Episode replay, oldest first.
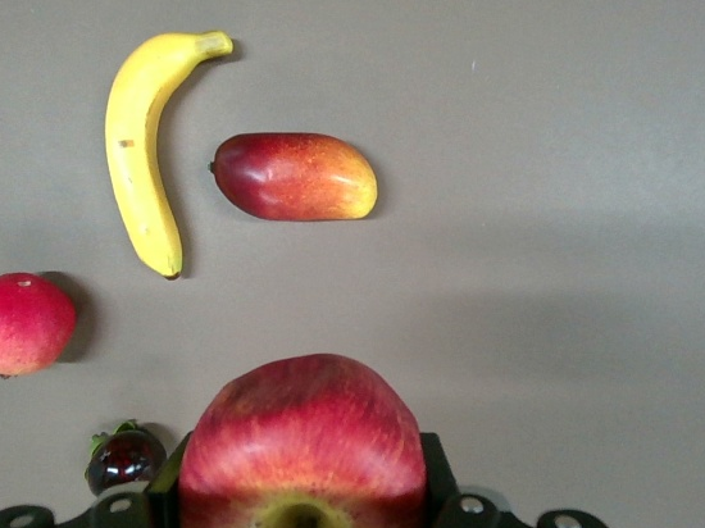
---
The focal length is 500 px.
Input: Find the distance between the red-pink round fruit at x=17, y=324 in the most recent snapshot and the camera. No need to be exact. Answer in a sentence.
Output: The depth is 36 cm.
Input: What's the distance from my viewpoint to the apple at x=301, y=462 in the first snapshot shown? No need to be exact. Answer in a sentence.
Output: It's roughly 12 cm from the lens.
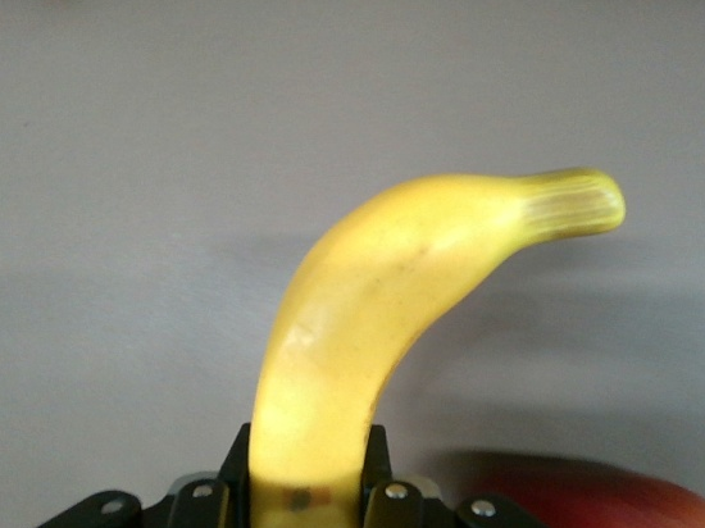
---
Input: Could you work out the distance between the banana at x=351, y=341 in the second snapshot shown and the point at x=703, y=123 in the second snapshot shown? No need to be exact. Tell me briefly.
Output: Estimated: 22 cm.
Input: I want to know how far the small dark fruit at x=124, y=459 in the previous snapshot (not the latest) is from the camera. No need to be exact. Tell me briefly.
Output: 39 cm.
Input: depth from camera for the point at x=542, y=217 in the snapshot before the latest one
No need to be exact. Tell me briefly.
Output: Approximately 40 cm.
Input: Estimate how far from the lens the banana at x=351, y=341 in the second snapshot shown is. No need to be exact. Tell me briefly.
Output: 12 cm.
